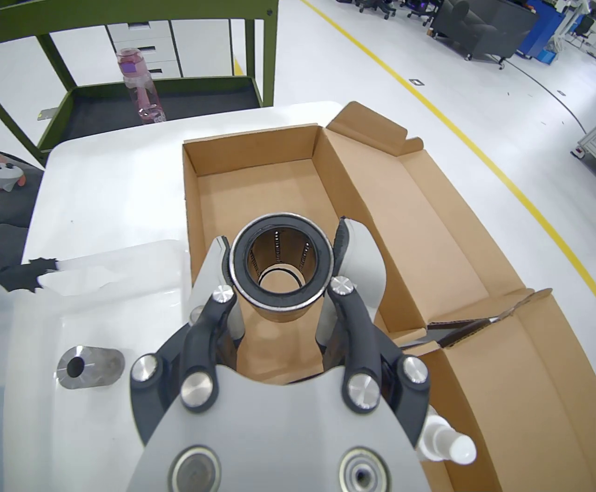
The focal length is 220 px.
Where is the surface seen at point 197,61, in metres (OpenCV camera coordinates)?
(-0.653, -1.236, 1.511)

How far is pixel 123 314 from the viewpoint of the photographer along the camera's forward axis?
0.266 meters

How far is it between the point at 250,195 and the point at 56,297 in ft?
0.881

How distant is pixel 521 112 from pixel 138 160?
316.9 cm

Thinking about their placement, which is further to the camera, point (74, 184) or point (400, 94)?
point (400, 94)

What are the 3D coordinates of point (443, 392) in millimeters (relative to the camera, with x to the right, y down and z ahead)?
(152, 154, 205)

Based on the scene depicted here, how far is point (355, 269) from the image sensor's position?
99 millimetres

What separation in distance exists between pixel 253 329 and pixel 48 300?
9.15 inches

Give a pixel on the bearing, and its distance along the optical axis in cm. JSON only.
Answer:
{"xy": [280, 298], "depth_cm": 10.1}

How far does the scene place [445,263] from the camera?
0.984ft

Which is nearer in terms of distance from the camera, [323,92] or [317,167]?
[317,167]

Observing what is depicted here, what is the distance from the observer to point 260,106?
755mm

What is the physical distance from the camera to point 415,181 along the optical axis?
0.427 metres

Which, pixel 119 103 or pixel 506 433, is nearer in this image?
pixel 506 433

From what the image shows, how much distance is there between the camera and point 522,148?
1.598m

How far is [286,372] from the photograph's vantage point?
0.800 ft

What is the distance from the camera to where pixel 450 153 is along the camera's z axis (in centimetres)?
143.4

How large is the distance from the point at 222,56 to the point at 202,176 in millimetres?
1693
